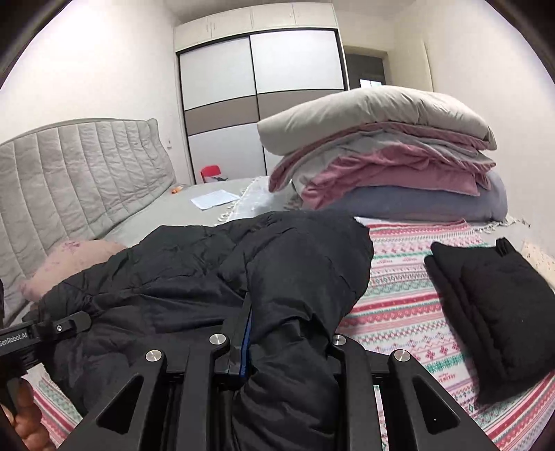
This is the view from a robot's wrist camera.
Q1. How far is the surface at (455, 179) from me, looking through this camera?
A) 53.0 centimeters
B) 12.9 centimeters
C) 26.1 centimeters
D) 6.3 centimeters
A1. A)

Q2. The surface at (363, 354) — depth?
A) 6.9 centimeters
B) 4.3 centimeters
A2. A)

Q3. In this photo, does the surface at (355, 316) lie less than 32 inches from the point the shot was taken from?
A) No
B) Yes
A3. B)

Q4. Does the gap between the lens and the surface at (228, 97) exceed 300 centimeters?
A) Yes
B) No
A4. B)

